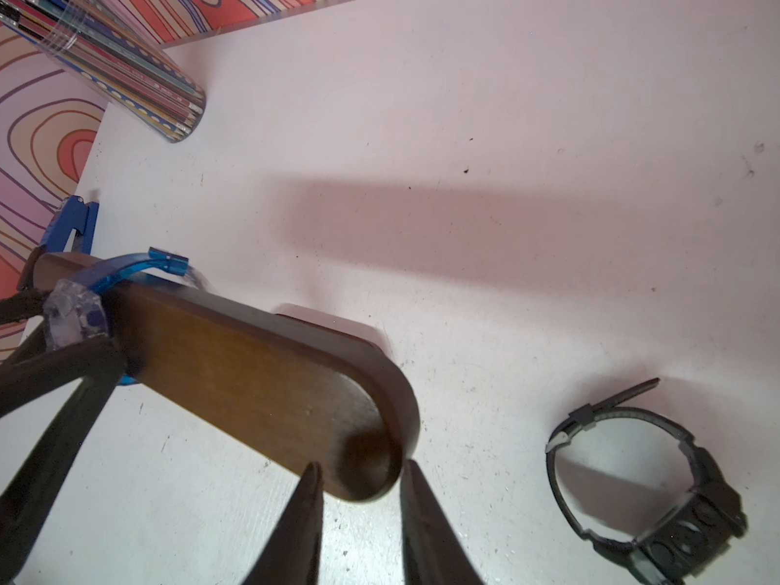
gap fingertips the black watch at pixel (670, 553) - 0.148 meters
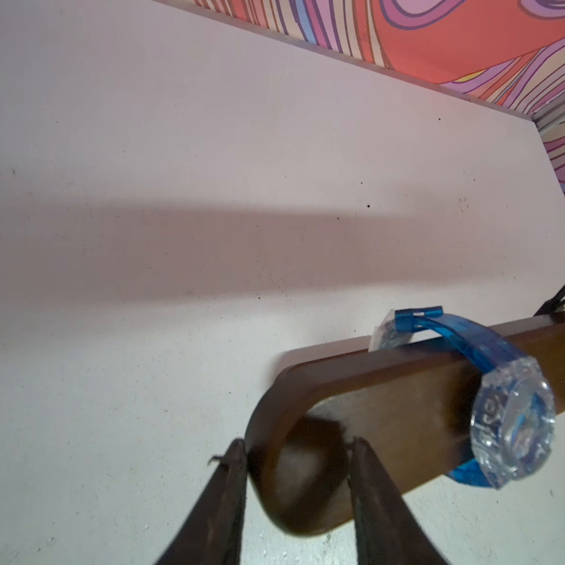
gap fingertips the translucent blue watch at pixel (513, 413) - 0.079 meters
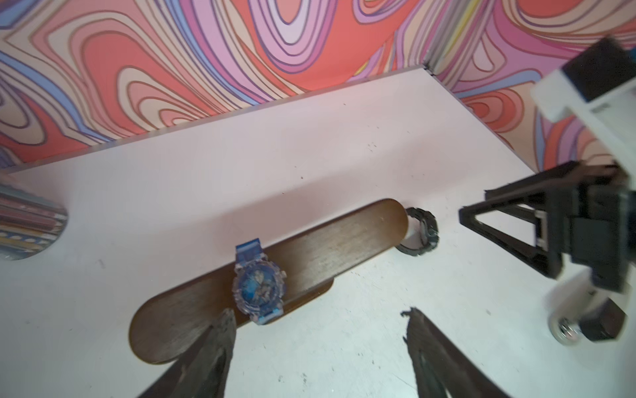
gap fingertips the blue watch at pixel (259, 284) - 0.086 meters
